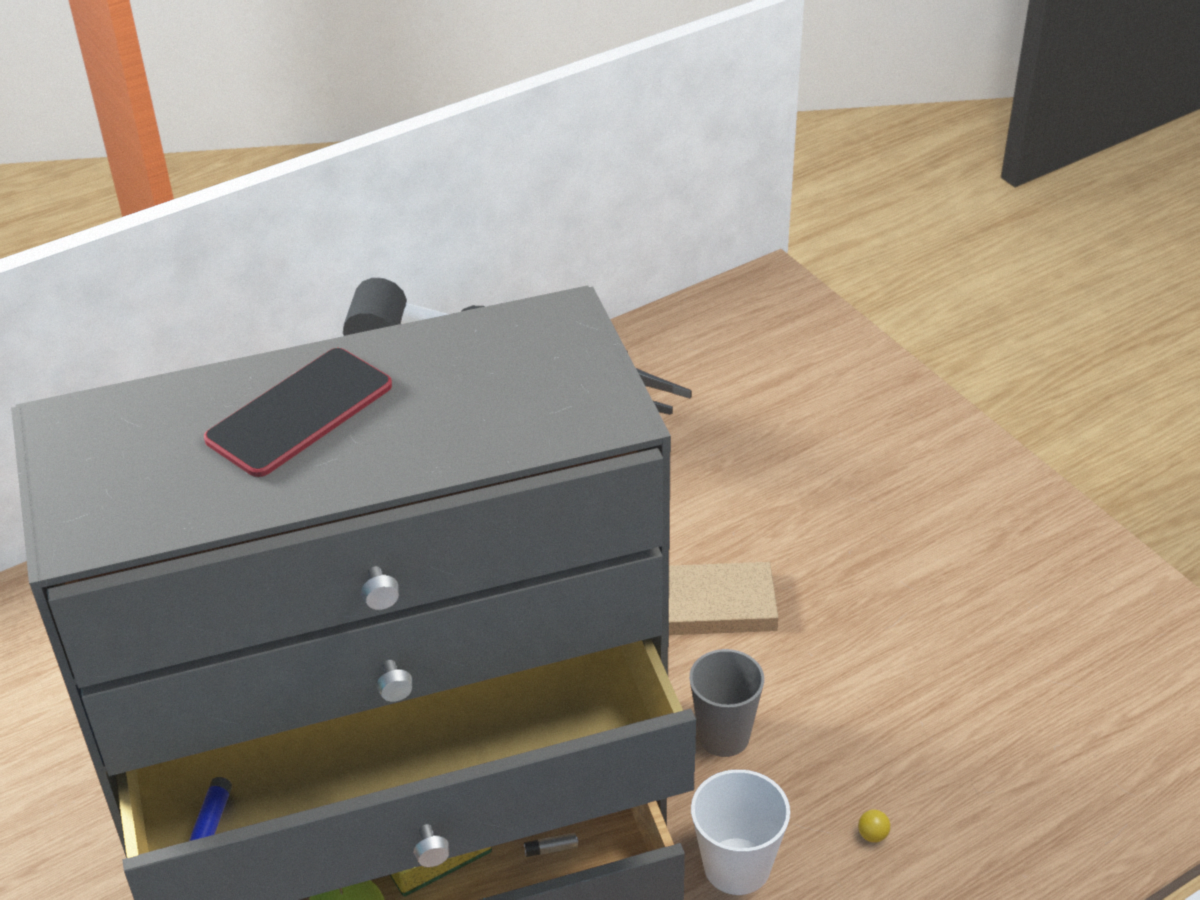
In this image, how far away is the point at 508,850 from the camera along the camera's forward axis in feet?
5.47

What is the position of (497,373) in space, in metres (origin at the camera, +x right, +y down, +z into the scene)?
(-0.081, -0.060, 1.371)

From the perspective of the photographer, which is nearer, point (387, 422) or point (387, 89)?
point (387, 422)

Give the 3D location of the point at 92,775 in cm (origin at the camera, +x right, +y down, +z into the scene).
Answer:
(-51.0, 32.7, 175.3)

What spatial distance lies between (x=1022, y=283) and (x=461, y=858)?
2.48m

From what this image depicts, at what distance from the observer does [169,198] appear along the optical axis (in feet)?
9.39

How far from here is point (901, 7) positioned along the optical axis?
13.524 ft

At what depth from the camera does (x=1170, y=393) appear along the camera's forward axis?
3.49m

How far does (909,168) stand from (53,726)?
279.8cm

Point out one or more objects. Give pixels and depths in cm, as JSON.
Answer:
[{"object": "ball", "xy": [874, 826], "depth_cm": 165.7}, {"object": "cup", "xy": [725, 687], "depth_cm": 176.4}]

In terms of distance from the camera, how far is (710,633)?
1.87 meters

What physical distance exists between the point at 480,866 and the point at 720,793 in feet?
0.78

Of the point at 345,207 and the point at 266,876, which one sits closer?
the point at 266,876

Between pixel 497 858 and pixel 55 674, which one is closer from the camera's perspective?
pixel 497 858

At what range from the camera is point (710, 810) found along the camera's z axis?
1643 millimetres

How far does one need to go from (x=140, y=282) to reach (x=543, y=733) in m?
0.70

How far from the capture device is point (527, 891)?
1.52 meters

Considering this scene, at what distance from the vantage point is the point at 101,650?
1.26 metres
